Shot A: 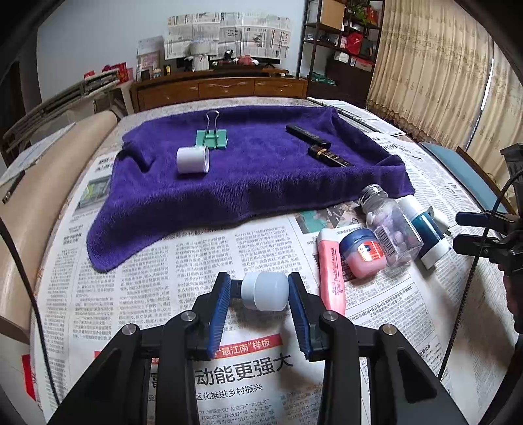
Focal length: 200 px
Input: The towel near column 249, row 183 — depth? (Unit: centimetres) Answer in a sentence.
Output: The towel near column 249, row 183 is at a depth of 15.3 cm.
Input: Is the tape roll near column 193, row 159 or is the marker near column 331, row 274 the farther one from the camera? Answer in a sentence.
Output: When the tape roll near column 193, row 159 and the marker near column 331, row 274 are compared by camera distance, the farther is the tape roll.
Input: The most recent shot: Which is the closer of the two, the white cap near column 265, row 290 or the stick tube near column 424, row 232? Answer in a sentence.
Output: Of the white cap near column 265, row 290 and the stick tube near column 424, row 232, nearest the camera position is the white cap.
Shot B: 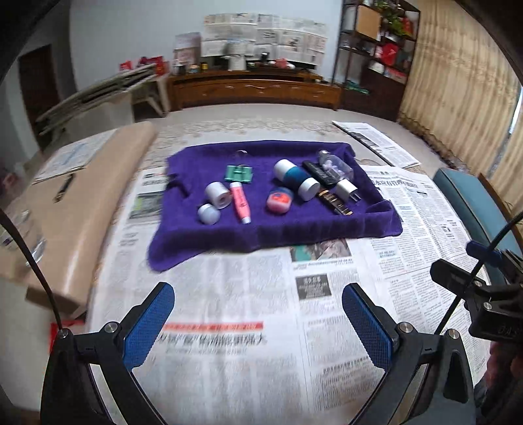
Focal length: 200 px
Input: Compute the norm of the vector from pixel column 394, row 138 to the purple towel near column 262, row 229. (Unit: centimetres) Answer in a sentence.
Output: A string stretched from pixel column 394, row 138 to the purple towel near column 262, row 229 would measure 226.5 cm.
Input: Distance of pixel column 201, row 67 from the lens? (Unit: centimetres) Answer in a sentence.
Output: Along the camera's viewing axis, pixel column 201, row 67 is 146.5 cm out.
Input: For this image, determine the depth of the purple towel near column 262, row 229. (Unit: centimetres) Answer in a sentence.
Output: From the lens, the purple towel near column 262, row 229 is about 23.7 cm away.
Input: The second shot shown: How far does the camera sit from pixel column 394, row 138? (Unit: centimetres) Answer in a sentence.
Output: Along the camera's viewing axis, pixel column 394, row 138 is 166.0 cm out.
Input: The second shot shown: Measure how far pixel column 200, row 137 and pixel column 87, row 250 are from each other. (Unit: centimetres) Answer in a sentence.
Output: From pixel column 200, row 137 to pixel column 87, row 250 it is 36.9 cm.
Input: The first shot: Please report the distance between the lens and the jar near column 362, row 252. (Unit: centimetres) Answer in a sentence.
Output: The distance between the lens and the jar near column 362, row 252 is 13.8 cm.
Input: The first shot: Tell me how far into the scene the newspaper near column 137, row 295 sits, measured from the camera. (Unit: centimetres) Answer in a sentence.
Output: Measured from the camera, the newspaper near column 137, row 295 is 12.3 cm away.
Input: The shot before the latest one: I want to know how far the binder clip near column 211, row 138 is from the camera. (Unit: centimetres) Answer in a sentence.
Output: The camera depth at the binder clip near column 211, row 138 is 24.3 cm.
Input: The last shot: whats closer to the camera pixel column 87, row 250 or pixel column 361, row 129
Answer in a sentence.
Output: Out of pixel column 87, row 250 and pixel column 361, row 129, closest to the camera is pixel column 87, row 250.
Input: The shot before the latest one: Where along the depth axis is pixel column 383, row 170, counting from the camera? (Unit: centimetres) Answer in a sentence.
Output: From where the picture was taken, pixel column 383, row 170 is about 19.2 cm away.
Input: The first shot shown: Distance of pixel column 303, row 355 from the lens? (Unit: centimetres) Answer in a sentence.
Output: The camera sees pixel column 303, row 355 at a depth of 10.6 cm.
